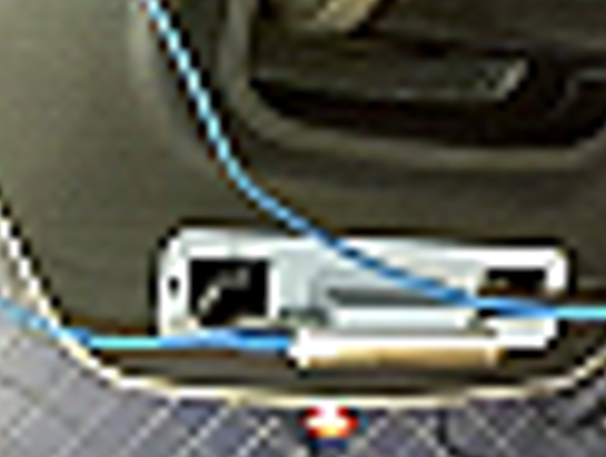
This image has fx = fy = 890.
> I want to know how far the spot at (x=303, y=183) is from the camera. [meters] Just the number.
0.417
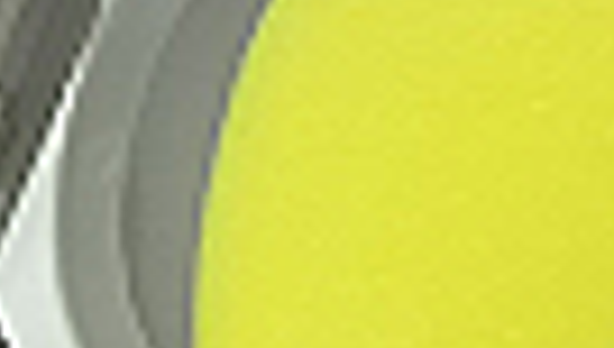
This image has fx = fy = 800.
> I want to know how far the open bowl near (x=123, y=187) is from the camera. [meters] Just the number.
0.468
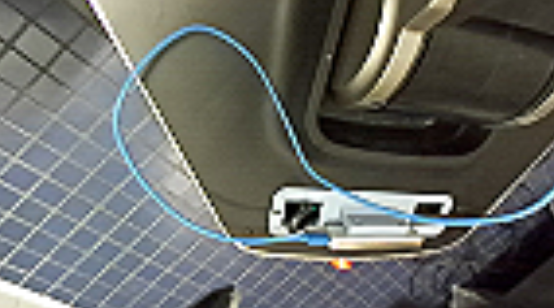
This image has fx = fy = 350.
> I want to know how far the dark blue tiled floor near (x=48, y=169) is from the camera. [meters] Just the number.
0.622
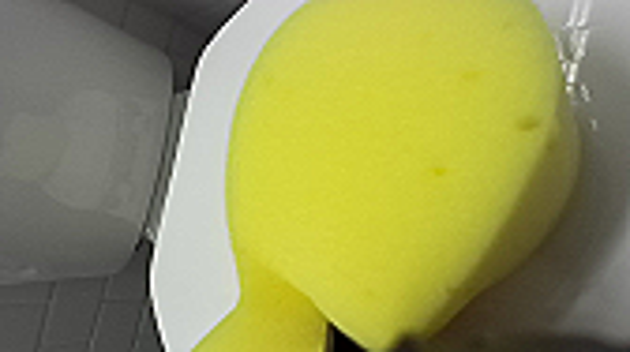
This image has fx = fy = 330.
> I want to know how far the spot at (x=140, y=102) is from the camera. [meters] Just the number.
0.410
